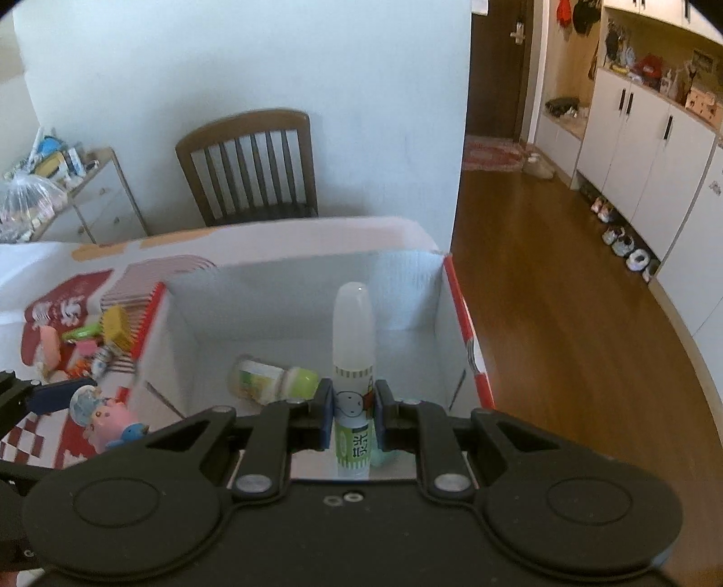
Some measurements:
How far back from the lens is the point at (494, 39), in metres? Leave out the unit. 1.8
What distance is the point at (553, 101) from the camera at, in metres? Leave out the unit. 2.0
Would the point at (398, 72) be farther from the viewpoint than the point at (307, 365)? Yep.
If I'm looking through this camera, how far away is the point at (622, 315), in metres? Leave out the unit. 1.3
